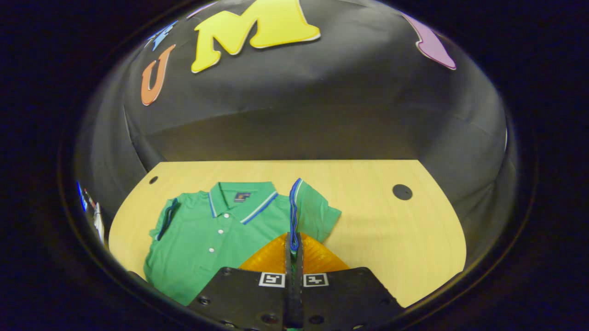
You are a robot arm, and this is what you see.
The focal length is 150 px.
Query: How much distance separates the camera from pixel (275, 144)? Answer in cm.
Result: 37.5 cm.
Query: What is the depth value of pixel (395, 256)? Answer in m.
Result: 0.158 m.
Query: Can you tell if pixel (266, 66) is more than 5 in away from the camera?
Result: Yes.
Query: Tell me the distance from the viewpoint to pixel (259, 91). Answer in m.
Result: 0.263 m.
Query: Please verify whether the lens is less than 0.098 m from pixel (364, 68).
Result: No.
